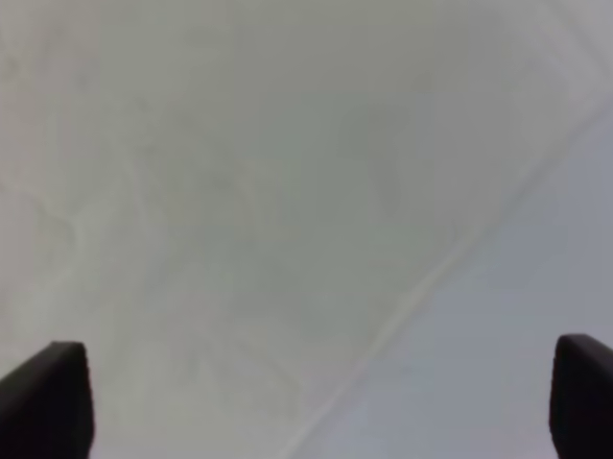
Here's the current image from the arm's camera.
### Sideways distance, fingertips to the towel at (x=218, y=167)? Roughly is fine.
Should be 3cm left.

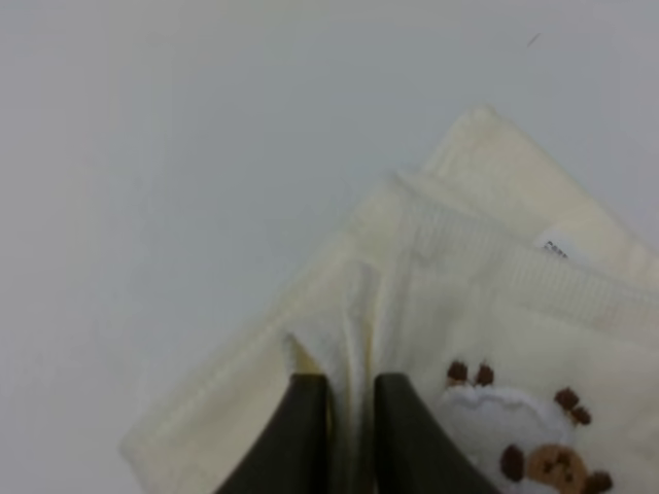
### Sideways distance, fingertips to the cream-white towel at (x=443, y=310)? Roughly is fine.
Should be 3cm right.

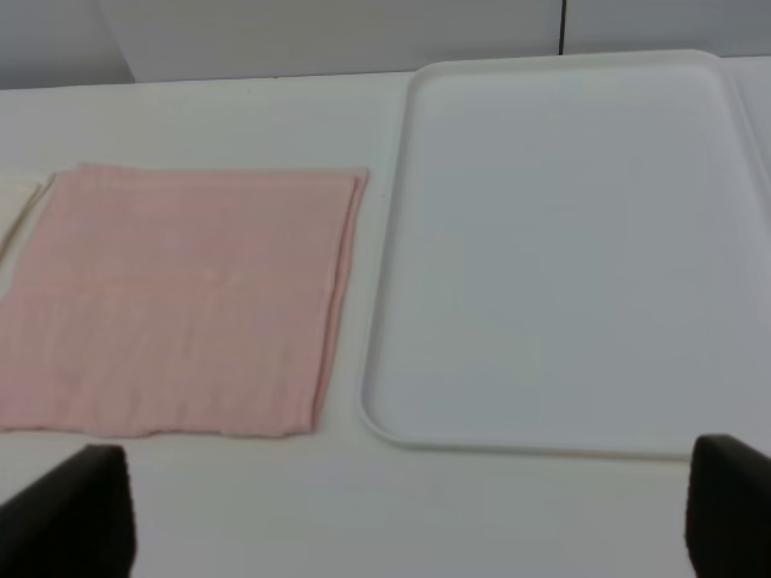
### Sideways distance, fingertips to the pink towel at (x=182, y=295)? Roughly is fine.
Should be 13cm left.

